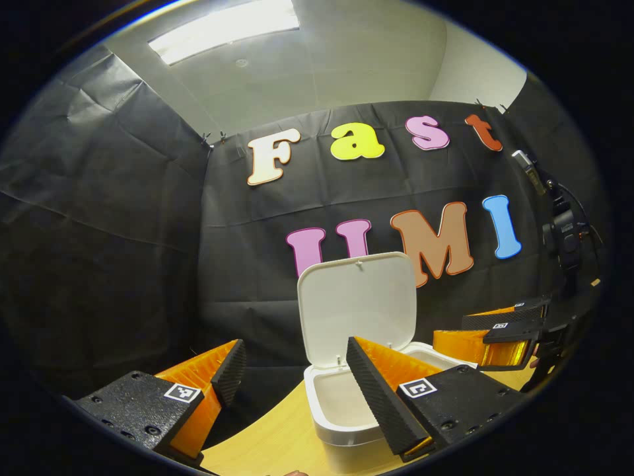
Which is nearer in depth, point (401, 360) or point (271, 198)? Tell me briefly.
Depth-wise, of point (401, 360) and point (271, 198), the nearer is point (401, 360).

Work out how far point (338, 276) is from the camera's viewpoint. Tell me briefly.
Measured from the camera, point (338, 276) is 12.0 inches away.

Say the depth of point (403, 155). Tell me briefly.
From the lens, point (403, 155) is about 29.4 inches away.

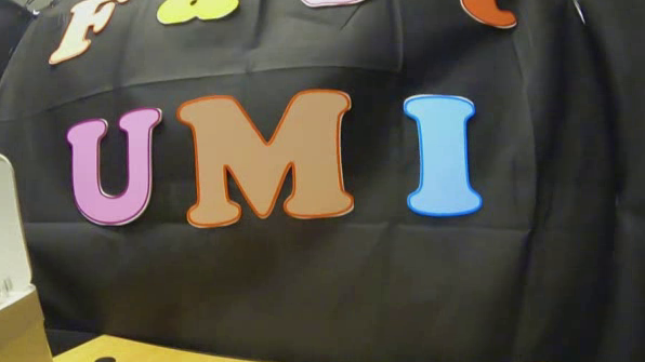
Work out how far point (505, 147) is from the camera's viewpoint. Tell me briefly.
Measured from the camera, point (505, 147) is 28.0 inches away.

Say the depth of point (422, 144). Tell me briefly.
From the lens, point (422, 144) is about 28.8 inches away.

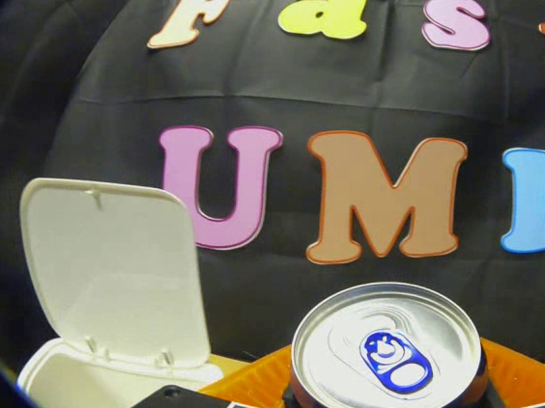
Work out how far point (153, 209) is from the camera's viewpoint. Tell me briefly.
Measured from the camera, point (153, 209) is 10.1 inches away.

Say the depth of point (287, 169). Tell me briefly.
From the lens, point (287, 169) is about 25.5 inches away.

